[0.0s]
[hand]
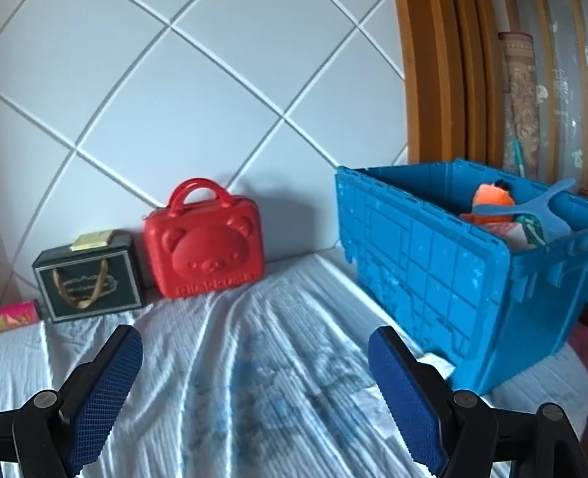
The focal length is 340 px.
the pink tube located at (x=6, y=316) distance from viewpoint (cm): 63.8
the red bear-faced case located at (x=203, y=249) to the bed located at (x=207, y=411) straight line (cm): 38.7
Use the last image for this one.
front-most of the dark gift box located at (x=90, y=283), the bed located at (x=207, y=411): bed
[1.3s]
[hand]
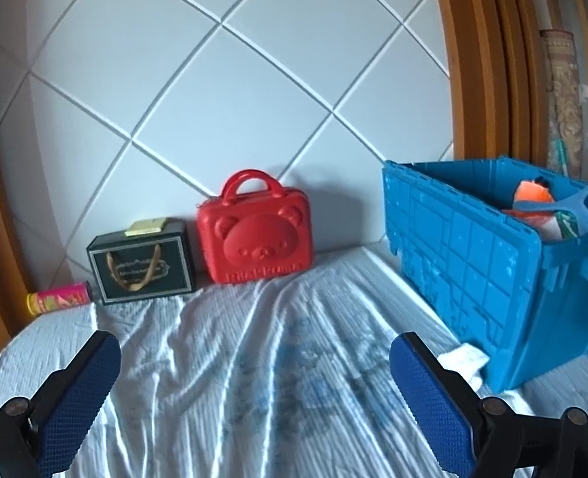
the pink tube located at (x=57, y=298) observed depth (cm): 77.2
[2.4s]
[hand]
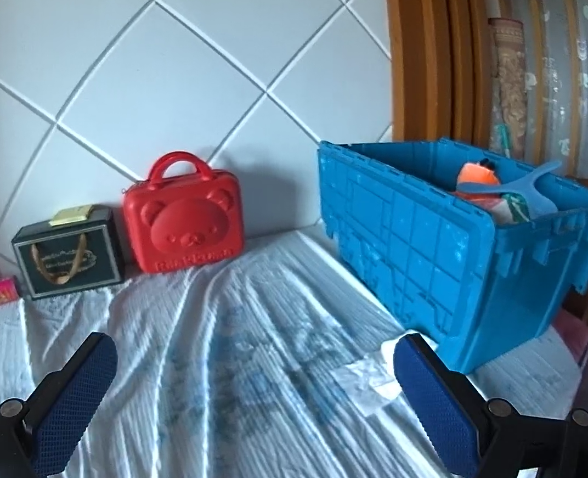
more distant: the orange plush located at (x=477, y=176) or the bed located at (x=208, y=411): orange plush
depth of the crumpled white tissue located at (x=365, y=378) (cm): 50.5
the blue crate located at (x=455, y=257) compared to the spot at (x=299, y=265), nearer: blue crate located at (x=455, y=257)
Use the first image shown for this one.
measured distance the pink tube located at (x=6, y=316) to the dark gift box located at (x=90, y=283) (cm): 28.9
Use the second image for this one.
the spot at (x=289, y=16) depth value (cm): 81.5
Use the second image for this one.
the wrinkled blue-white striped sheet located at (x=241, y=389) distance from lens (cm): 54.3
